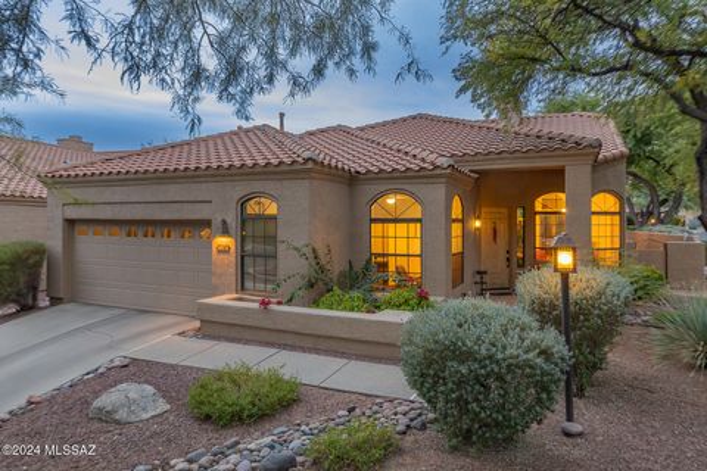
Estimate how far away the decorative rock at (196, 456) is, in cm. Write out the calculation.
Endpoints: (186, 460), (207, 450)
Physical span ~ 26.1 cm
Span in pixels = sqrt((207 - 186)**2 + (460 - 450)**2) = 23 px
Focal length ~ 440 px
Depth = focal length * physical span / span in pixels = 440 * 26.1 / 23 = 499.3 cm
